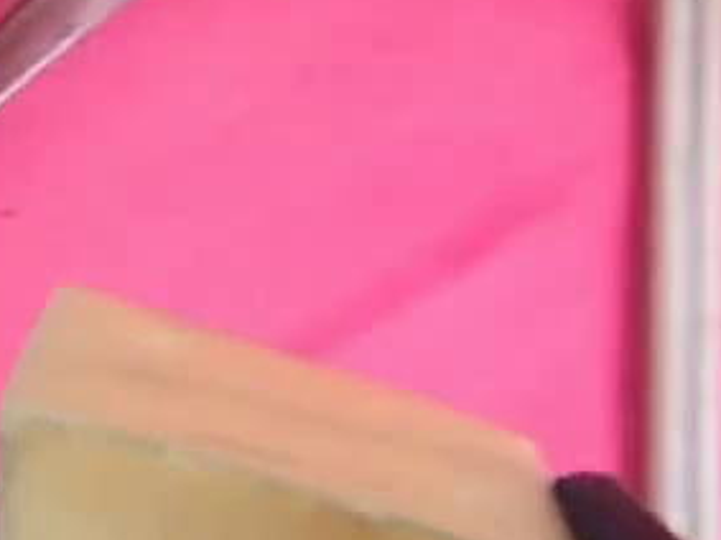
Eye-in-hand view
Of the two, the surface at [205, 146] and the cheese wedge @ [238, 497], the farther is the surface at [205, 146].
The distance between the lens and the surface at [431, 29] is 21 cm.
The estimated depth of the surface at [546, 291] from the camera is 22 cm.
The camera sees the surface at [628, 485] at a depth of 22 cm.
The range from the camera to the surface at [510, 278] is 22 cm.
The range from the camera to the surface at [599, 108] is 22 cm.
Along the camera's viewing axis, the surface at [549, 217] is 22 cm out.
